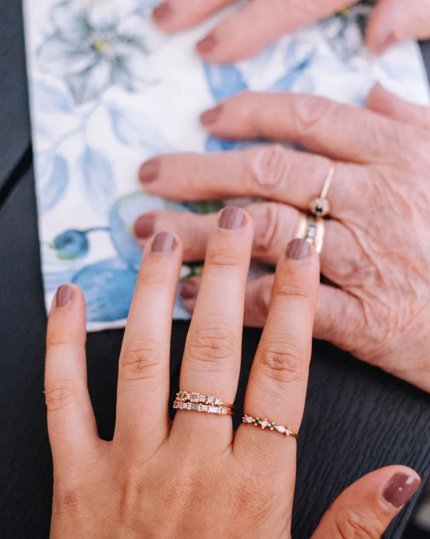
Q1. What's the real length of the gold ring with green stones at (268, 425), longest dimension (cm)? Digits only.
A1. 1.9

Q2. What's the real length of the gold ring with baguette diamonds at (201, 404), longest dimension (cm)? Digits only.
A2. 1.9

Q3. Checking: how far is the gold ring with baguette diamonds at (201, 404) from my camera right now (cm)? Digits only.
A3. 22.4

